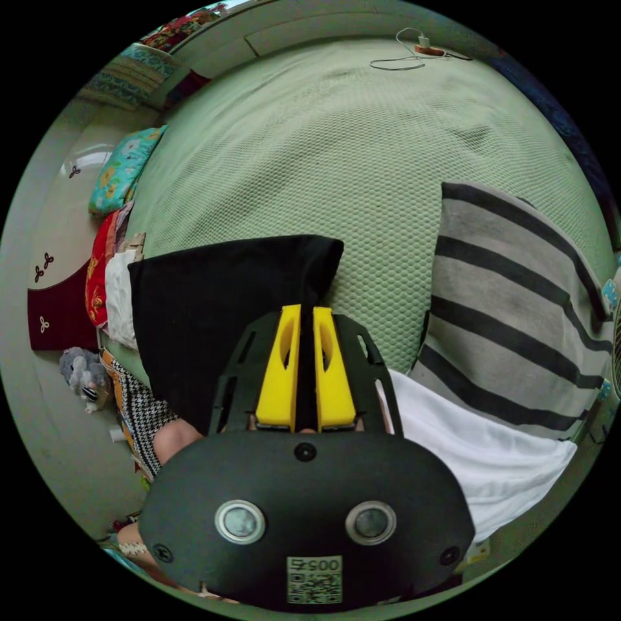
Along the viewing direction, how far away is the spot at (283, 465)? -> About 41 mm
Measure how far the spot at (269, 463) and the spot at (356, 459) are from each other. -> About 26 mm
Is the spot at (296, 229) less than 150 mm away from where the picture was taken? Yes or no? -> No
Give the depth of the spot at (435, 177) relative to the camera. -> About 151 mm
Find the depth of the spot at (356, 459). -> About 42 mm
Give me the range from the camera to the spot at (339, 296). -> About 180 mm
